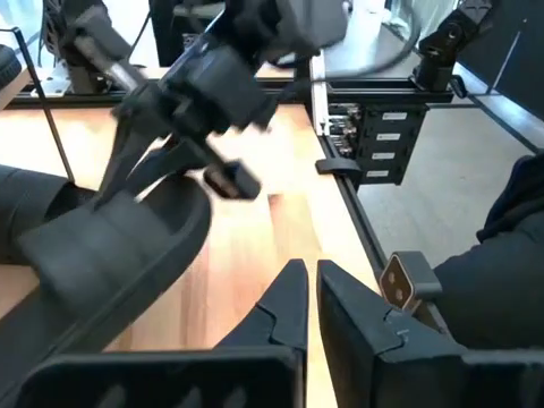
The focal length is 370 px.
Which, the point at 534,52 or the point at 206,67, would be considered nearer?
the point at 206,67

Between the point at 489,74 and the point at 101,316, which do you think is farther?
the point at 489,74

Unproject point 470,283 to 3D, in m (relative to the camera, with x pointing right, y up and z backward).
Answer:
(0.337, -0.135, -0.610)

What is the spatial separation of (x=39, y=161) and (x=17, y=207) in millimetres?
170

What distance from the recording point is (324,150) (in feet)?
1.757

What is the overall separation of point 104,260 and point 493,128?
8.948 feet

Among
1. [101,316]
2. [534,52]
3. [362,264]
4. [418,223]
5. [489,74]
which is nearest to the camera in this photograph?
[101,316]

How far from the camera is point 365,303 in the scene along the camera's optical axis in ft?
0.244

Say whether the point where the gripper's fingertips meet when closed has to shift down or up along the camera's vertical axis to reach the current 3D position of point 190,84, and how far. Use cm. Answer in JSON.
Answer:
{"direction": "up", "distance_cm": 10.4}

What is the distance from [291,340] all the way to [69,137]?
1.875 feet

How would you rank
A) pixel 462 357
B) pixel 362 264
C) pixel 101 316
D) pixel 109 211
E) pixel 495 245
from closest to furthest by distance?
1. pixel 462 357
2. pixel 101 316
3. pixel 109 211
4. pixel 362 264
5. pixel 495 245

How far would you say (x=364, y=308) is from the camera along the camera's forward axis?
0.236 ft

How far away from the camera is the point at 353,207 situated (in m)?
0.437

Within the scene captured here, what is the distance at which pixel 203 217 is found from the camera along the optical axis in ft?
0.920

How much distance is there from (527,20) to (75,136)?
3057 millimetres

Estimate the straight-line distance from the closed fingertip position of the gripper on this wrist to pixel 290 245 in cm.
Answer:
27.6

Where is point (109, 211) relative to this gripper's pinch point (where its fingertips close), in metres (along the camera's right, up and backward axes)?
(-0.129, 0.015, -0.157)

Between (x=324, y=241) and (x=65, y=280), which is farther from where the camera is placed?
(x=324, y=241)

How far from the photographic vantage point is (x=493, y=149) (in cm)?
217.9

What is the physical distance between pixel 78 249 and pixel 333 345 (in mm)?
217

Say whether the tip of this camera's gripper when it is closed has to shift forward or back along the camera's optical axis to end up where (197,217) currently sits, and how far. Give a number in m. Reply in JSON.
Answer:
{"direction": "forward", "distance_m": 0.167}

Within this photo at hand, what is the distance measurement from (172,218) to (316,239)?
0.561 ft

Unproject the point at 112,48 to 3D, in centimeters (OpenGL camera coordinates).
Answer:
(-11.1, 10.9, -25.9)

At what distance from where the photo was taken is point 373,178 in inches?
29.31

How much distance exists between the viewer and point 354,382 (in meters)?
0.070

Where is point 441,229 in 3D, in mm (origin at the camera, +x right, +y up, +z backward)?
(742, -112, -1586)

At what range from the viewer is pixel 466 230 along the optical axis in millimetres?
1594
